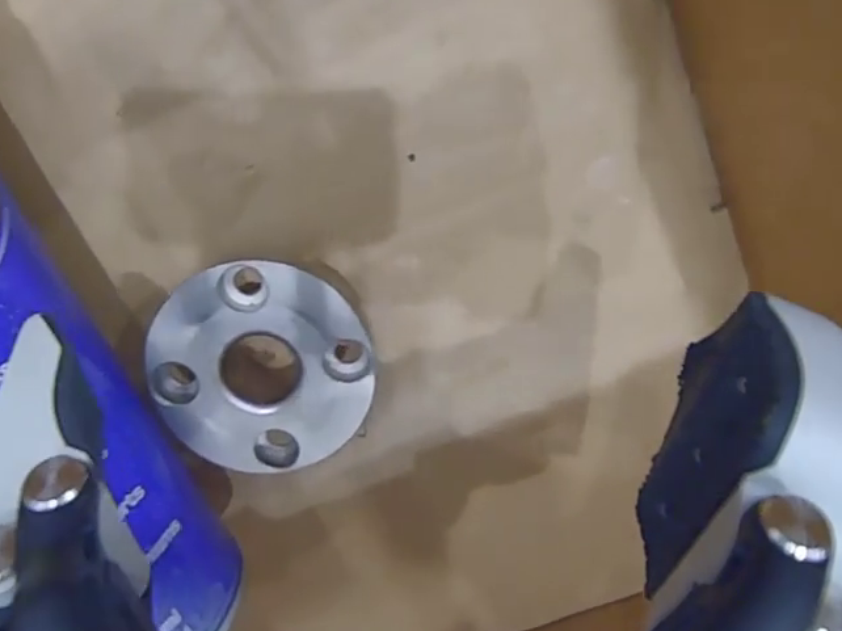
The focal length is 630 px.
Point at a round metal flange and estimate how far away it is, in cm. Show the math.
Pixel: (260, 367)
Edge pixels: (146, 367), (375, 367)
Apparent size = 375 - 146 = 229 px
Actual size ≈ 5.5 cm
Distance from the camera = focal length × actual size / apparent size = 630 × 5.5 / 229 = 15.1 cm
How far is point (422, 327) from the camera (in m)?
0.169
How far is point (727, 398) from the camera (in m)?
0.089
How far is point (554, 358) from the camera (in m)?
0.173
